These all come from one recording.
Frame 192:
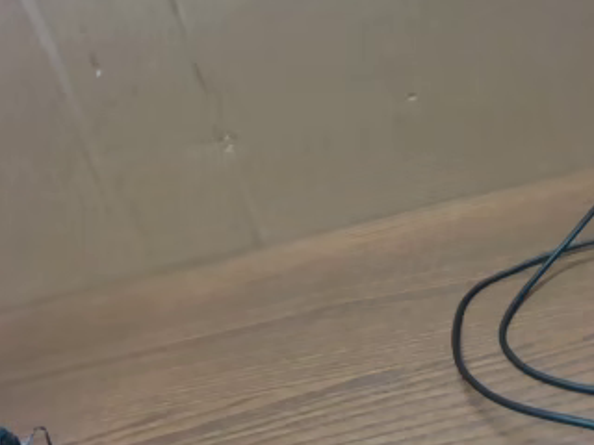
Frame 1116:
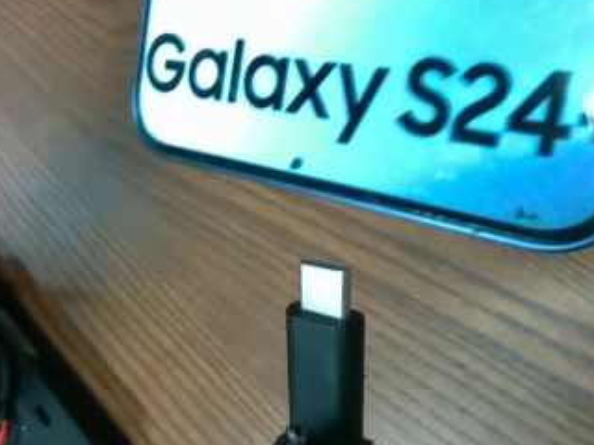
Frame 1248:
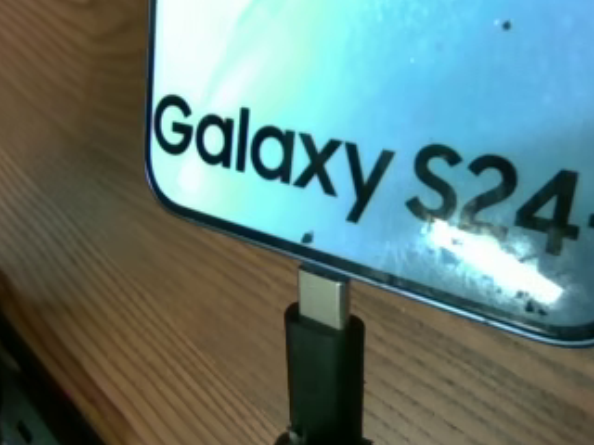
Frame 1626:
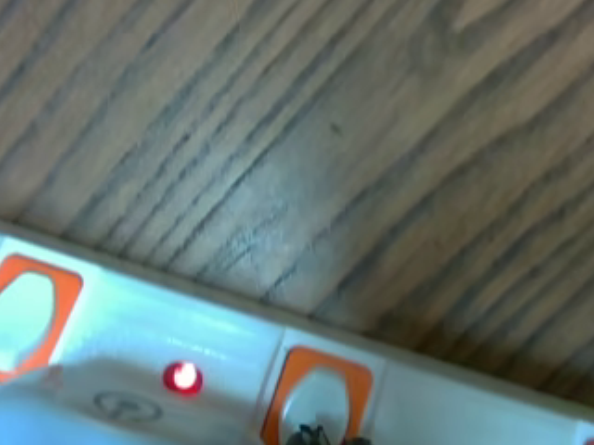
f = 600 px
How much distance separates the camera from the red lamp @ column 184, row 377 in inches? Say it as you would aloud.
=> four inches
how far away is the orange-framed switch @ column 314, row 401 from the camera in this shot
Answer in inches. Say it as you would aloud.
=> four inches
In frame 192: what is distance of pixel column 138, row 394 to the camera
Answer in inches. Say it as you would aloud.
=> nineteen inches
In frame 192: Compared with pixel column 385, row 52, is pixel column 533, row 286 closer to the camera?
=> yes
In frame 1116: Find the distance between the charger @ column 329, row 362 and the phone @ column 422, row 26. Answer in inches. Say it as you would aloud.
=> two inches
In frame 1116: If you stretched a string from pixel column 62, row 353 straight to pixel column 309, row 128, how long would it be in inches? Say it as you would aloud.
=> fourteen inches
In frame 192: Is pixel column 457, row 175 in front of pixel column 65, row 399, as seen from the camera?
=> no
